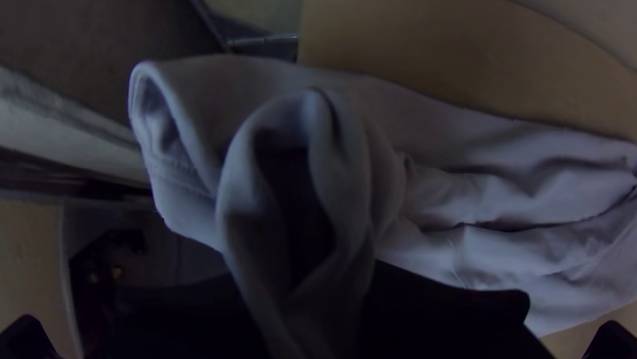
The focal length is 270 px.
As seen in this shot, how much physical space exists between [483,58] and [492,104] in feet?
0.185

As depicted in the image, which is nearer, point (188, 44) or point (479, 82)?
point (479, 82)

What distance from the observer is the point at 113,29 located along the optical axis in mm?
204

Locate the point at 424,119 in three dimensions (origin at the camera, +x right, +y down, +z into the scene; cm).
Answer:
(7.2, -4.1, 17.2)

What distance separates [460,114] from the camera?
0.173 metres

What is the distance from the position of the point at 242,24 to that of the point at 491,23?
1.198 ft

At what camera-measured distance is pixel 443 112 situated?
172 mm

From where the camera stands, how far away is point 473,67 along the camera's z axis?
0.226 m

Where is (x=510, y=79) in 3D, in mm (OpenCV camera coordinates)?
(205, -108, 220)

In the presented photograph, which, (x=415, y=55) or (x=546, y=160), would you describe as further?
(x=415, y=55)

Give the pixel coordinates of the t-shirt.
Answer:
[331,171]

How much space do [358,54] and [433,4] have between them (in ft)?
0.412

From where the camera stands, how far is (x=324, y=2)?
260mm

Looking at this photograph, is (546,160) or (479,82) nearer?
(546,160)

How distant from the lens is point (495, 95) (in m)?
0.219

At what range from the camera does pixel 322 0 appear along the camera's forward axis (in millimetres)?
261

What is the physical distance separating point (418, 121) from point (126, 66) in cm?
32.7

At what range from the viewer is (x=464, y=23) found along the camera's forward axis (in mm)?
236
